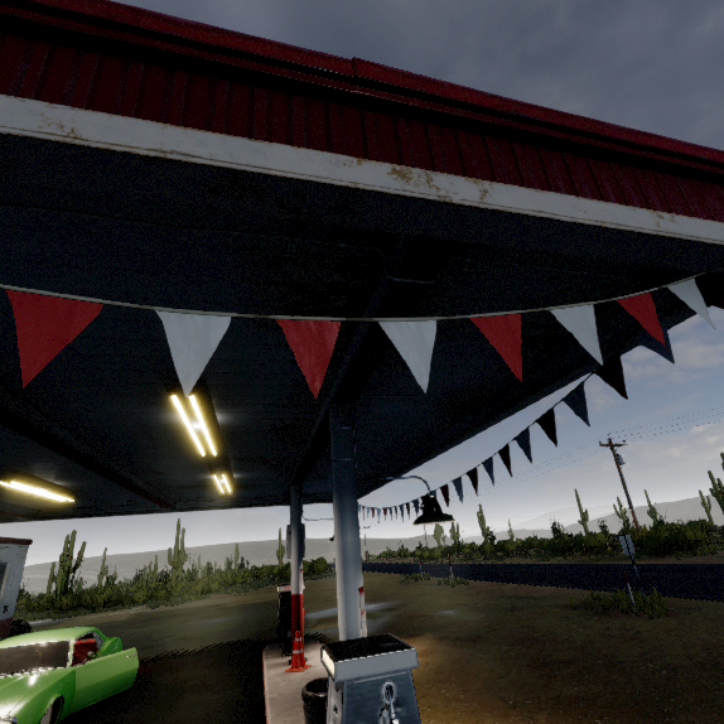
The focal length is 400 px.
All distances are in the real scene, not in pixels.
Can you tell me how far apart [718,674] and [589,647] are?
2.42m

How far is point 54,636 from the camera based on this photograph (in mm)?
7496

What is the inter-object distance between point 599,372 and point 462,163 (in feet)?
8.32

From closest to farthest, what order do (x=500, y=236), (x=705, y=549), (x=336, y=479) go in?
1. (x=500, y=236)
2. (x=336, y=479)
3. (x=705, y=549)

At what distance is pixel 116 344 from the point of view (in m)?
3.62

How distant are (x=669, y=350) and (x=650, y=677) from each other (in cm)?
606

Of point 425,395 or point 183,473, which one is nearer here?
point 425,395

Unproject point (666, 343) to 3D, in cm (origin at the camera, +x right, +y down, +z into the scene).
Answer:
(238, -14, 307)

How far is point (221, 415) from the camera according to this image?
557cm

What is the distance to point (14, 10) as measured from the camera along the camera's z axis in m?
1.76

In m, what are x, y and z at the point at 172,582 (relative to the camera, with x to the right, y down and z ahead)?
(-27.18, 31.70, 57.69)

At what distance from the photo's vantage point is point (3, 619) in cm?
1851

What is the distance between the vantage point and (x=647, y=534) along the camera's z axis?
88.4 feet

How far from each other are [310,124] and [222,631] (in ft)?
59.0

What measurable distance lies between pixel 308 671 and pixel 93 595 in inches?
1501

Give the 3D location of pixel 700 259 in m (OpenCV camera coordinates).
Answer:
(2.18, -0.66, 2.55)

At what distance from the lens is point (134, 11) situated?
1.89 meters

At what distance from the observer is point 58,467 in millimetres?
7515

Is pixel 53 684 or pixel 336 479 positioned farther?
pixel 53 684

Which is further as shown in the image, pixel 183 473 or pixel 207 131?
pixel 183 473

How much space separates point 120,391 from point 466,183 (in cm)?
424

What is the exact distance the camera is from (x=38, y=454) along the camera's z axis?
21.8 feet

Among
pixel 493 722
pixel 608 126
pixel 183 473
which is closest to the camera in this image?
pixel 608 126
